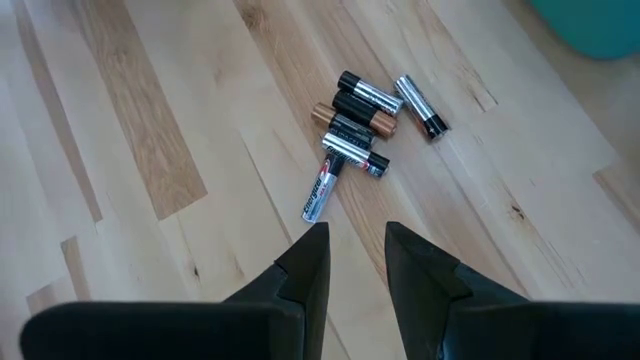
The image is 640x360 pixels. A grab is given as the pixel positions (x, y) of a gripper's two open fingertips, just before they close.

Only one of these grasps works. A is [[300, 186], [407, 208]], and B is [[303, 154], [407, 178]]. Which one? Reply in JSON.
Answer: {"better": "B", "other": "off_balance"}

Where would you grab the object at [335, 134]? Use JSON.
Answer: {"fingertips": [[320, 92], [386, 191]]}

